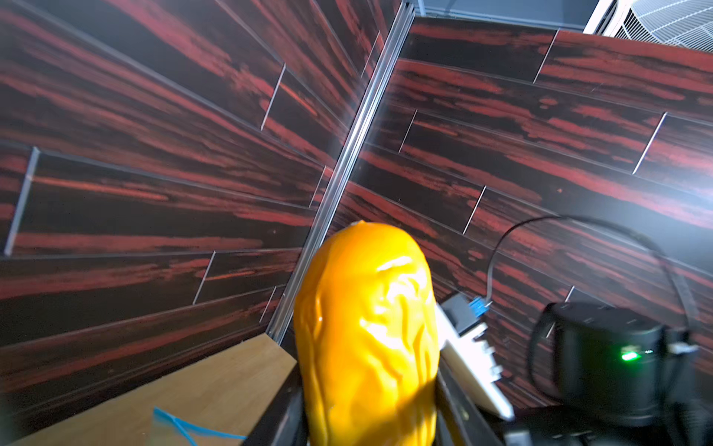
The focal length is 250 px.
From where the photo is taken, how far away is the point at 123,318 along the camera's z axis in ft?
1.221

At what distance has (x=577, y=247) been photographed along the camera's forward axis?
485 millimetres

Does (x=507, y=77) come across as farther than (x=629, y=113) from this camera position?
Yes

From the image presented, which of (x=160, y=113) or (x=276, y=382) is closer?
(x=160, y=113)

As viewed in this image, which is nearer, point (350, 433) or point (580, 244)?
point (350, 433)

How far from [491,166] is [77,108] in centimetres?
64.8

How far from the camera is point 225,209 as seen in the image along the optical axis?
44.4cm

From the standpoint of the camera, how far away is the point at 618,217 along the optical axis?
18.32 inches

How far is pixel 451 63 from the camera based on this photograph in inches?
24.11

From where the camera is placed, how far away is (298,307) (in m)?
0.077

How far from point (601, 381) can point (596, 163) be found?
0.483 m

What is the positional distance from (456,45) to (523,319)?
60.8cm

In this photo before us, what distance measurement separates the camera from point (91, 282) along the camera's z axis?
31.8cm

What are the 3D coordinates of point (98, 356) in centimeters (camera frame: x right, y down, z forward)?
(-39.2, 17.9, 36.5)

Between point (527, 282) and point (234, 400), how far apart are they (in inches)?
25.00

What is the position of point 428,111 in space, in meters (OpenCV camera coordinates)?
(0.159, -0.268, 0.625)

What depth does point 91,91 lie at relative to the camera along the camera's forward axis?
0.252 meters

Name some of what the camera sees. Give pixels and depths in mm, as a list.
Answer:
- yellow mango (366,340): 69 mm
